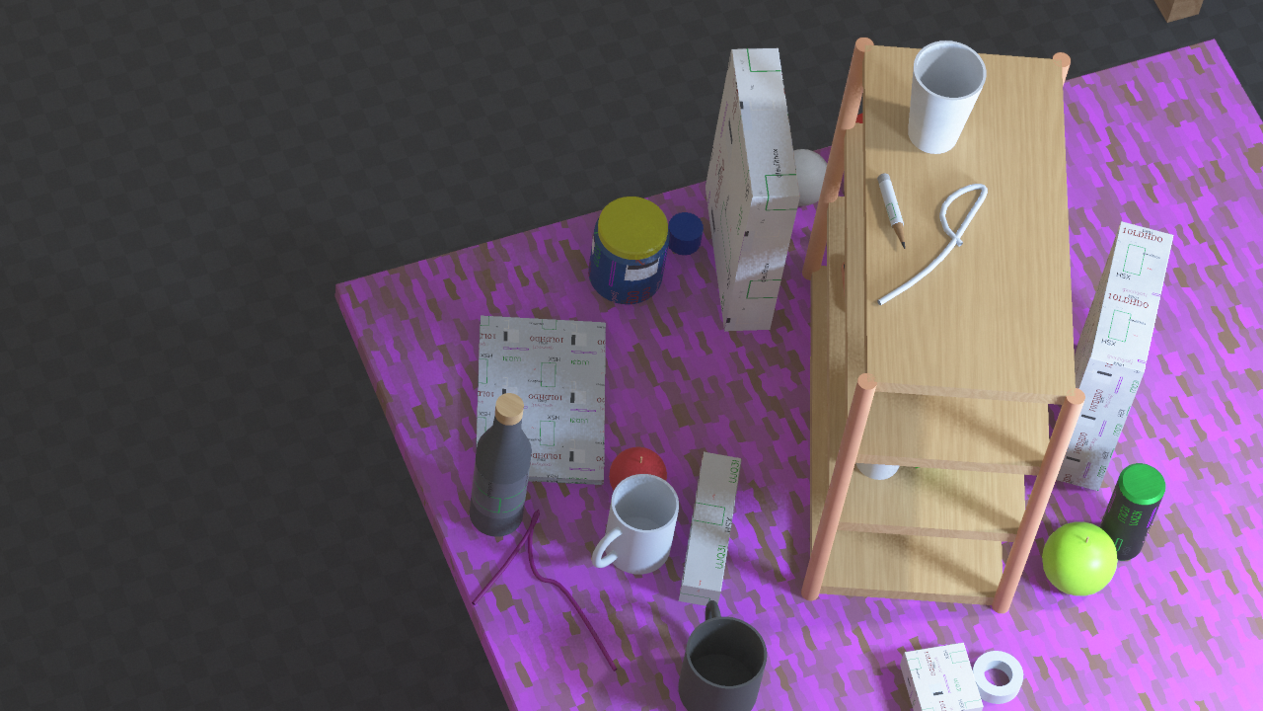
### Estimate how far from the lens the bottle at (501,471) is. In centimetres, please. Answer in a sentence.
The bottle at (501,471) is at a depth of 420 centimeters.

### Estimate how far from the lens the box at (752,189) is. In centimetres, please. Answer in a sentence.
The box at (752,189) is at a depth of 427 centimeters.

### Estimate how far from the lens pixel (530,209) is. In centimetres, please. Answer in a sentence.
Pixel (530,209) is at a depth of 534 centimeters.

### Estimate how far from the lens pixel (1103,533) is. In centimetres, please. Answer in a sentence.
Pixel (1103,533) is at a depth of 432 centimeters.

